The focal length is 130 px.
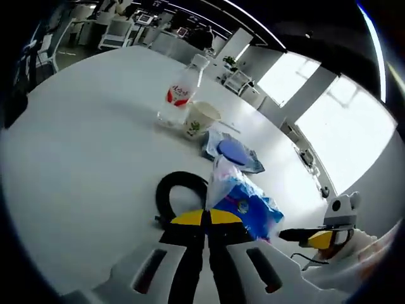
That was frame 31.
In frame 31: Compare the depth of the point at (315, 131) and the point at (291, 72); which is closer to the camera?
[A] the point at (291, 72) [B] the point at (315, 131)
[B]
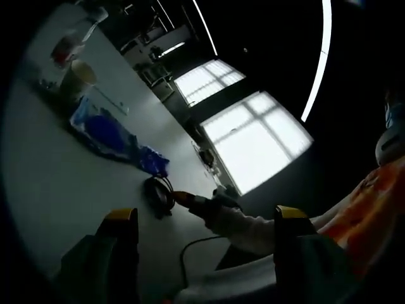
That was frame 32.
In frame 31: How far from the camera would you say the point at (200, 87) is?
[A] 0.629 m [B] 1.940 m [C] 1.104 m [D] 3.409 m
[A]
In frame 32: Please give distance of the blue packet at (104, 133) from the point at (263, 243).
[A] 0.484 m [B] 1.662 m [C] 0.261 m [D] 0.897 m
[A]
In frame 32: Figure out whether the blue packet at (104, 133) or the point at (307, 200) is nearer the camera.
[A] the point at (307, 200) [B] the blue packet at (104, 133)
[B]
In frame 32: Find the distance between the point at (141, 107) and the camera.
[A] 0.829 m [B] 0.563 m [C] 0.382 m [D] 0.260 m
[B]
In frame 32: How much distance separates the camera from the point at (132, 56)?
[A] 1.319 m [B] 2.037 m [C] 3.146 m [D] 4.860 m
[B]
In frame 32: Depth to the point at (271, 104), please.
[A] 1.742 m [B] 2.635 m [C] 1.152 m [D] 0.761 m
[B]
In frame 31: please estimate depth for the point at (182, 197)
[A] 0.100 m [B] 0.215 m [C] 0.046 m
[B]
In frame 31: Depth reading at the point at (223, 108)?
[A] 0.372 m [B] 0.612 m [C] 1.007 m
[B]
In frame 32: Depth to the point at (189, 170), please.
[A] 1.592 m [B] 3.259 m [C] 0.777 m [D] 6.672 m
[C]
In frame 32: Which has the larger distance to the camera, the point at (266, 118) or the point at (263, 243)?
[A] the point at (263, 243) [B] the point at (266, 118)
[B]
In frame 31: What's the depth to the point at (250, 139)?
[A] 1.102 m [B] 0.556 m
[B]
